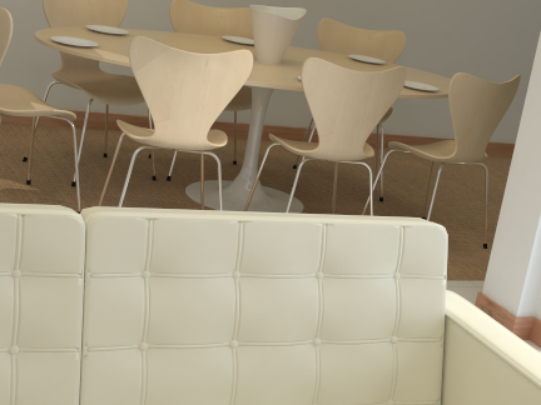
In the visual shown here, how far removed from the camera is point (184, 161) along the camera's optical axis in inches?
249

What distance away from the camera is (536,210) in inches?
168

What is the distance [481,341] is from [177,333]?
0.62 meters

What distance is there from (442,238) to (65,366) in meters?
0.83

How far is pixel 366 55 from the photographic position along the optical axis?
639cm

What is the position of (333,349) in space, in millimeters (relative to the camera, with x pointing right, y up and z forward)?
(129, -300, 2251)

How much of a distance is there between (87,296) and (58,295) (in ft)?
0.17

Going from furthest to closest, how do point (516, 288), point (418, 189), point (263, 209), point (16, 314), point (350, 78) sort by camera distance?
1. point (418, 189)
2. point (263, 209)
3. point (350, 78)
4. point (516, 288)
5. point (16, 314)

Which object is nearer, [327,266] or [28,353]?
[28,353]

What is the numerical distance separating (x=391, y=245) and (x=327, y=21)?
13.8ft

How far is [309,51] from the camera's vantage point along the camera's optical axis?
243 inches

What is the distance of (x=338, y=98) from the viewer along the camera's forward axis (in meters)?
4.80

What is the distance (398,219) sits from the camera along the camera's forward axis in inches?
92.6

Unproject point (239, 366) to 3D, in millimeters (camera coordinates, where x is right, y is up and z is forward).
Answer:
(-59, -321, 2165)

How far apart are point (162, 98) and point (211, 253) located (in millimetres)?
2504

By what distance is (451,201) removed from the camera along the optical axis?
641cm

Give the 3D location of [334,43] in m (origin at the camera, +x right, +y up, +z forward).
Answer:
(0.37, 0.92, 6.36)

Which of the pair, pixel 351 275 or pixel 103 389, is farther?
pixel 351 275

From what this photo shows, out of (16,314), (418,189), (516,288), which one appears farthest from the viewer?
(418,189)

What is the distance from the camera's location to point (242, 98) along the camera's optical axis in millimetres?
6007

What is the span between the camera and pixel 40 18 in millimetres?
6416

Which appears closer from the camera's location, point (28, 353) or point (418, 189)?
point (28, 353)

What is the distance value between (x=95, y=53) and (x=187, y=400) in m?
3.07
